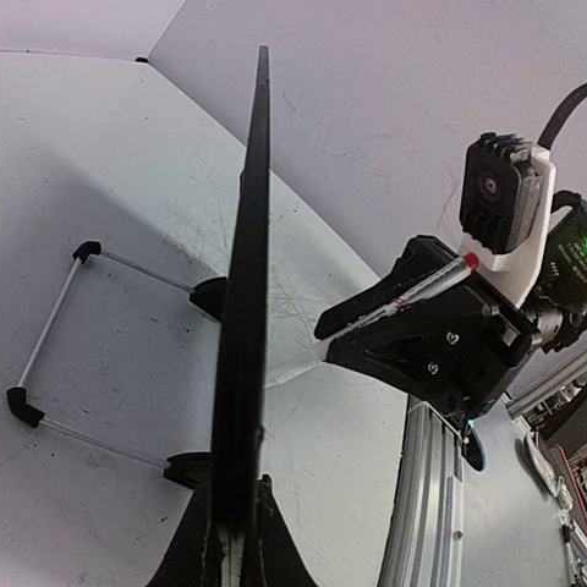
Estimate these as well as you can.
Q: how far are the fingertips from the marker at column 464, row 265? The fingertips are 16.5cm from the marker at column 464, row 265.
